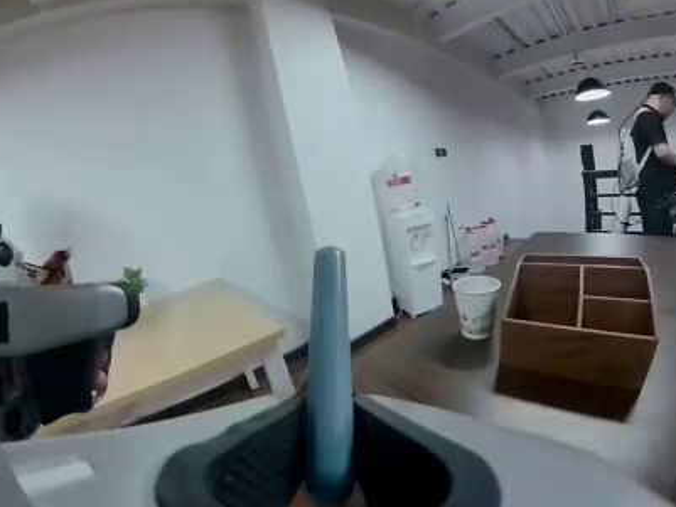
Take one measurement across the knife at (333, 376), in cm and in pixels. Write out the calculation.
True size ≈ 1.8 cm
Opposite edges: (307, 376), (351, 376)
Size in pixels = 351 - 307 = 44 px
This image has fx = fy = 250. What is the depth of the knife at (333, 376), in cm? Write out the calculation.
Depth = focal length · true size / size in pixels = 250 · 1.8 / 44 = 10.2 cm
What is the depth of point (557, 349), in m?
0.23
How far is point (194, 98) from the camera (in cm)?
115.8
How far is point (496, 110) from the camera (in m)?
2.73
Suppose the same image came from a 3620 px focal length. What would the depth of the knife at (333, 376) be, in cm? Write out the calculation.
Depth = focal length · true size / size in pixels = 3620 · 1.8 / 44 = 148.1 cm
